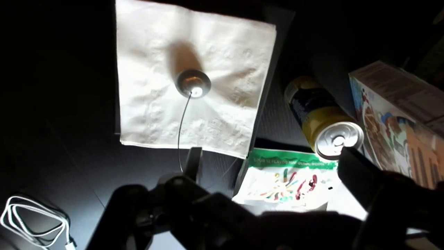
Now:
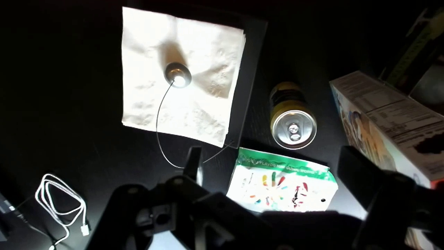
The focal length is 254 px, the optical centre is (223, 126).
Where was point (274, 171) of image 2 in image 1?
[286, 168]
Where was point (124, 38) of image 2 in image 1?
[119, 38]
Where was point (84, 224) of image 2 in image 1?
[68, 242]
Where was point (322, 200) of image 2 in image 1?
[329, 188]
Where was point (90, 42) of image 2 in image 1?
[54, 35]
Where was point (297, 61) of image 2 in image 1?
[316, 52]
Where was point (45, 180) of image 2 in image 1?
[11, 203]
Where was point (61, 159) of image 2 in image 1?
[30, 178]
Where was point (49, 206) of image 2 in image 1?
[20, 229]
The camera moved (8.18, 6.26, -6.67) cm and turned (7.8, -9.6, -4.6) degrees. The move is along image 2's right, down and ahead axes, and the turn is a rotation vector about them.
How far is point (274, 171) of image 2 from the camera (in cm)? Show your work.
Match in image 1: (286, 168)
Lens distortion: small
Corrected for the turn = (286, 168) rotated by (-7.8, 9.6, 4.6) degrees = (331, 216)
Shift in x = 331 - 274 = 57 px
Pixels from centre = 331 - 223 = 108 px
Depth = (focal length · move right - pixels from centre · move ahead) / shift = (254 · 8.18 - 108 · (-6.67)) / 57 = (2077.72 - (-720.36)) / 57 = 2798.08 / 57 = 49.1 cm
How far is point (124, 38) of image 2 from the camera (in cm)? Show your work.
Match in image 1: (119, 38)
Lens distortion: small
Corrected for the turn = (119, 38) rotated by (-7.8, 9.6, 4.6) degrees = (174, 73)
Shift in x = 174 - 124 = 50 px
Pixels from centre = 174 - 223 = -49 px
Depth = (focal length · move right - pixels from centre · move ahead) / shift = (254 · 8.18 - (-49) · (-6.67)) / 50 = (2077.72 - 326.83) / 50 = 1750.89 / 50 = 35.0 cm
